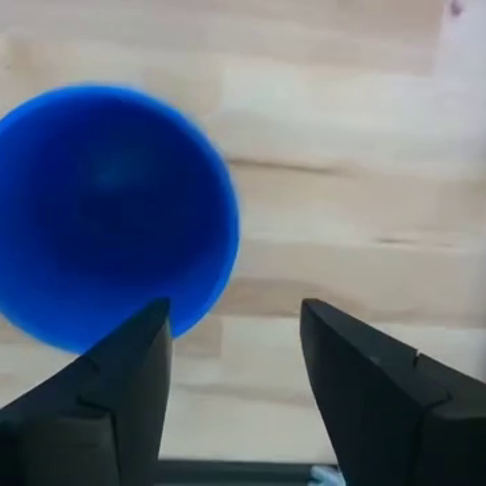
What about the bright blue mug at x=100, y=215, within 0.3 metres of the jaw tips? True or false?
true
